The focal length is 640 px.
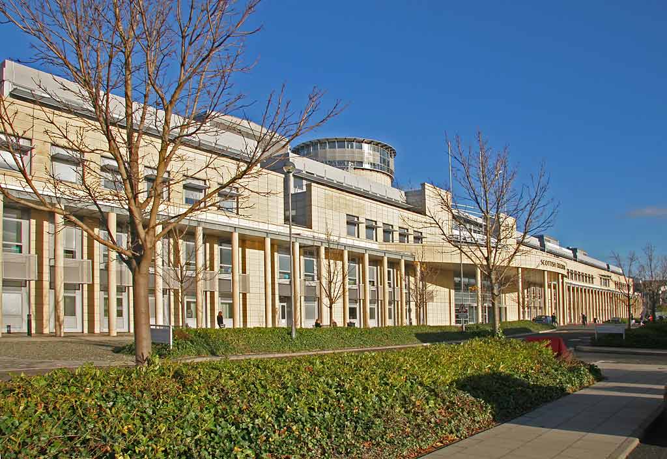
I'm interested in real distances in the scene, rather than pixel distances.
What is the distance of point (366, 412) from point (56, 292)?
28793 millimetres

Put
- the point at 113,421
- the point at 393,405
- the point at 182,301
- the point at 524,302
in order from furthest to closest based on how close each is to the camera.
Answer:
the point at 524,302, the point at 182,301, the point at 393,405, the point at 113,421

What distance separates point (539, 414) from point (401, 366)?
292 cm

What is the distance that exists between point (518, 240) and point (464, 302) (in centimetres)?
4785

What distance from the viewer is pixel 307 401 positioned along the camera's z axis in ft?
25.0

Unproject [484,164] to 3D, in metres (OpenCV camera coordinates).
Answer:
(5.27, -2.27, 22.36)

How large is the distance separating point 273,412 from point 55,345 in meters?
22.5

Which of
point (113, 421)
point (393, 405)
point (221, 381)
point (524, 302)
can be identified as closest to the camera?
point (113, 421)

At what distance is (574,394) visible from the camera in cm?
1392

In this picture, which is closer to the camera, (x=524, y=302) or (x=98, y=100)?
(x=98, y=100)

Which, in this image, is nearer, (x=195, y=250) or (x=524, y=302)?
(x=195, y=250)

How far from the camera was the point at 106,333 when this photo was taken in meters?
36.1

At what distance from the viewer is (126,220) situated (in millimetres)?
37188

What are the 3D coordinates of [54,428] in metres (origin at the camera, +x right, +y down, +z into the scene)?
(-2.32, 1.65, 5.31)

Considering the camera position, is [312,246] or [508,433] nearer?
[508,433]

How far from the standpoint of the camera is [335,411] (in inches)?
310

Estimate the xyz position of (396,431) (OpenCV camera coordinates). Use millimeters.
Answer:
(828, 2665, 8430)

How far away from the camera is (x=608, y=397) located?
13484 mm

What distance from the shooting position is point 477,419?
1020 centimetres

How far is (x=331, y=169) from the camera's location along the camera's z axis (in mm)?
63312

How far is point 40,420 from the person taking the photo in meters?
5.38

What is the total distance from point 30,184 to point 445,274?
63.5 m

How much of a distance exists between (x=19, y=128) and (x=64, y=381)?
86.9 feet
